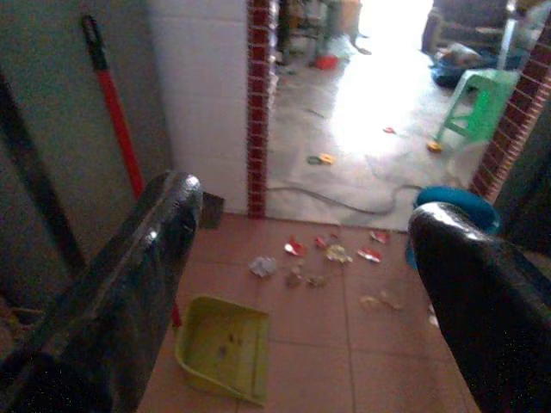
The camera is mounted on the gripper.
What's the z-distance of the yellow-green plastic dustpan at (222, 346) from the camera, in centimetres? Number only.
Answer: 93.1
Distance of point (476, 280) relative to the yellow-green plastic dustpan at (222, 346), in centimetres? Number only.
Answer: 94.9
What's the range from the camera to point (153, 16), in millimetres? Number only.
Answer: 1030
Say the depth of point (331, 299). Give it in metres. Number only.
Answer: 1.080
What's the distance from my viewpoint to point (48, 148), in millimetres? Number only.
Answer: 617
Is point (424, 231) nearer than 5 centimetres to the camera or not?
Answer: Nope
